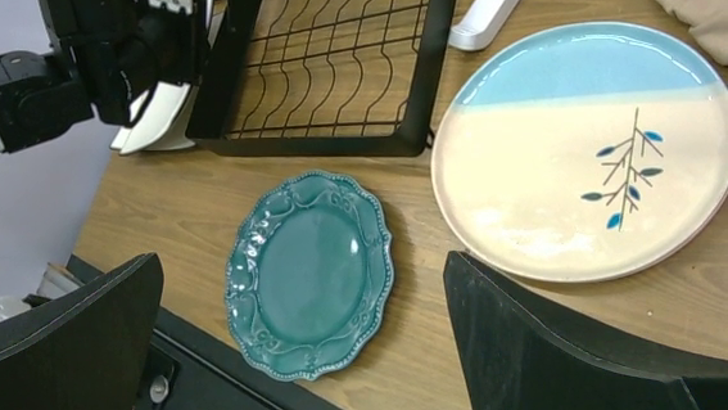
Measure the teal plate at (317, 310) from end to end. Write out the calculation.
True size ≈ 20.0 cm
Endpoints: (309, 172), (309, 379)
Size in the image = 379 − 172 = 207 px
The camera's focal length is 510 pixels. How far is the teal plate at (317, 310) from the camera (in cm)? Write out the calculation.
Depth = focal length × true size ÷ size in the image = 510 × 20.0 ÷ 207 = 49.3 cm
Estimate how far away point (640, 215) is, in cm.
33.9
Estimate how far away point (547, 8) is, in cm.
44.5
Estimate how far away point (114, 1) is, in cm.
41.5
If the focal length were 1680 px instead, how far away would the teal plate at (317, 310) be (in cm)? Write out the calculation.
Depth = focal length × true size ÷ size in the image = 1680 × 20.0 ÷ 207 = 162.3 cm
